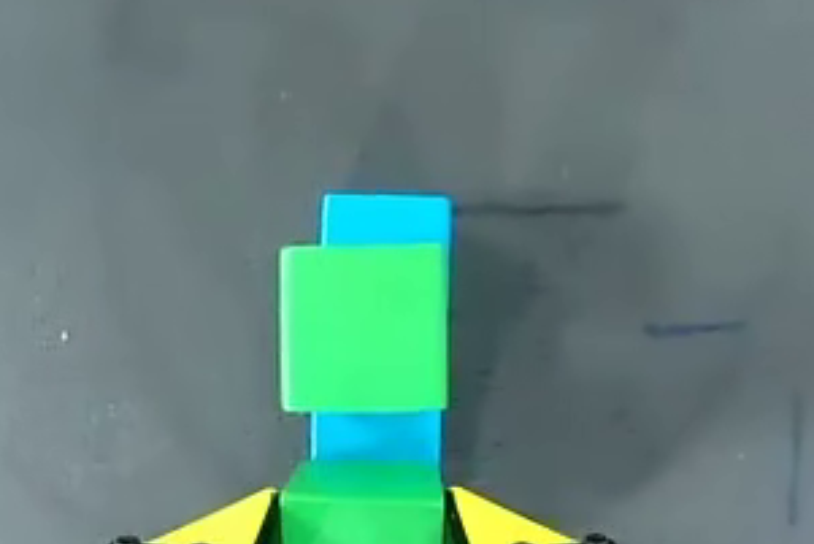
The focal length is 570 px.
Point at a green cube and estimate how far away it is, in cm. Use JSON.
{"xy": [361, 307], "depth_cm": 10.1}
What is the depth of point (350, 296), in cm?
10.1
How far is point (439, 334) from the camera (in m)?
0.100
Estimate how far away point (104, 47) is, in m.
0.170
